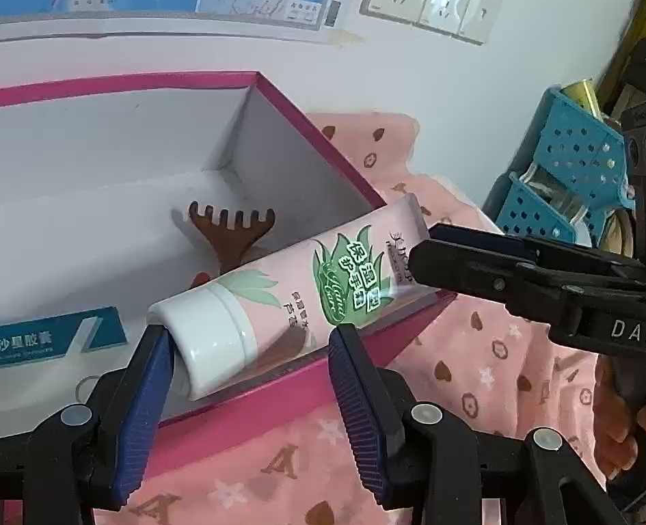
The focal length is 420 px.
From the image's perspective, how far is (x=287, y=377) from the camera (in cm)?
15.6

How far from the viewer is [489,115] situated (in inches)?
25.64

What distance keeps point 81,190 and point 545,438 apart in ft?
1.110

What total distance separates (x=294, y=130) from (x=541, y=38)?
1.862 ft

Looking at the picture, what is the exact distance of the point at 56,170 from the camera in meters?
0.267

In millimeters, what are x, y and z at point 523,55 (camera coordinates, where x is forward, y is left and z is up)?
(582, -347, 326)

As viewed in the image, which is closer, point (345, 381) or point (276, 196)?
point (345, 381)

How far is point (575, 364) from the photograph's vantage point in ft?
1.177

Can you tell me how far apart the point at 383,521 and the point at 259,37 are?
386mm

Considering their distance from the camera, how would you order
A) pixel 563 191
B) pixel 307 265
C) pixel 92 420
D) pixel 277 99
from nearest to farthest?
pixel 92 420
pixel 307 265
pixel 277 99
pixel 563 191

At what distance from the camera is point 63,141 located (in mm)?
255

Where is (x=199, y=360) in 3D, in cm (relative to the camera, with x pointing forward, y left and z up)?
(11.2, 3.4, -2.8)

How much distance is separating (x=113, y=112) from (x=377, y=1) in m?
0.282

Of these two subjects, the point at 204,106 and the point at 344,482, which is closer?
the point at 344,482

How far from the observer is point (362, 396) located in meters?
0.090

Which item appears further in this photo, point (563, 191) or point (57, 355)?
point (563, 191)

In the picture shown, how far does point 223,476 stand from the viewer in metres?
0.211

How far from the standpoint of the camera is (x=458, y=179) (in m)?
0.748

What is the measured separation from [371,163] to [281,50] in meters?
0.178

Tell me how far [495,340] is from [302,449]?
0.697 feet

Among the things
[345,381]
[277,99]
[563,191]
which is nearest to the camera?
[345,381]

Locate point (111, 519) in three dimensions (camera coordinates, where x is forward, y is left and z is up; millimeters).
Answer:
(170, 102, -138)

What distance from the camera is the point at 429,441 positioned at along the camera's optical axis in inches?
2.97
